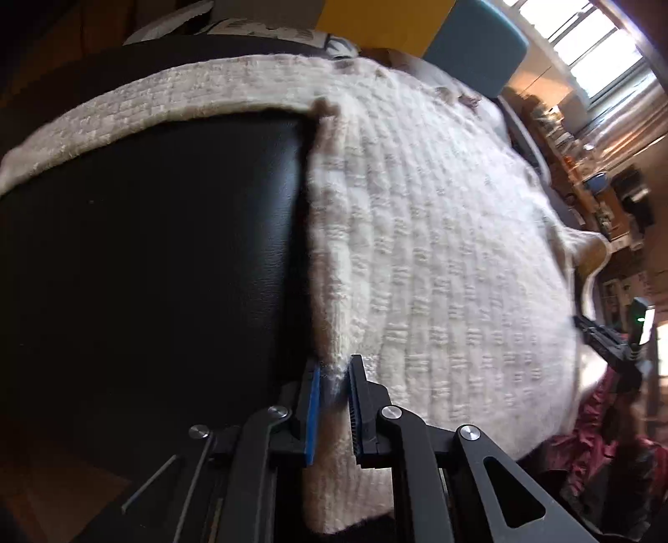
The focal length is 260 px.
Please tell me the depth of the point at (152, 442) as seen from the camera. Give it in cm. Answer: 9.7 cm
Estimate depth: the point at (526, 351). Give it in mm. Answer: 188 mm
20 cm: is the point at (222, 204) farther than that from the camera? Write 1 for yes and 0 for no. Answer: 0
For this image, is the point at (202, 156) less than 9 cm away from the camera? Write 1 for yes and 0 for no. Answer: 0
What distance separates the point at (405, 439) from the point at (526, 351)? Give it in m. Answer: 0.205 m
